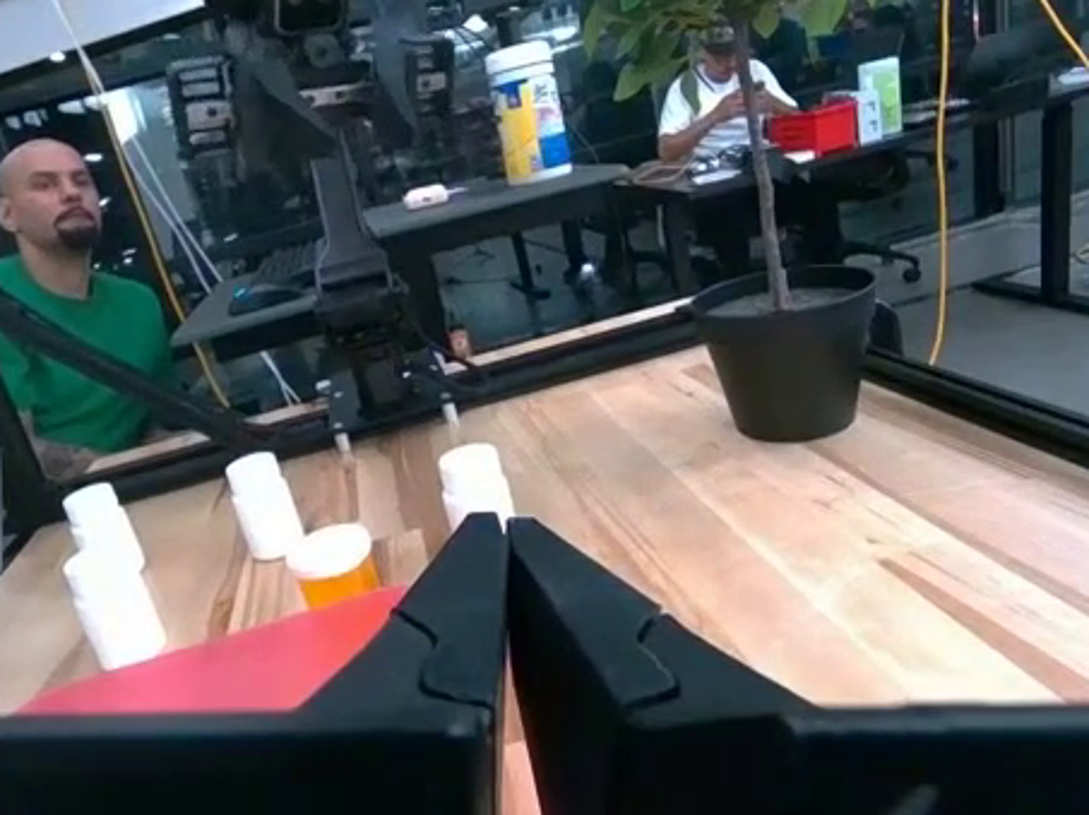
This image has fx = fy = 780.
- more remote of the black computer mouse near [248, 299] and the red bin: red bin
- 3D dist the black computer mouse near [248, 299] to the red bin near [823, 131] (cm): 222.7
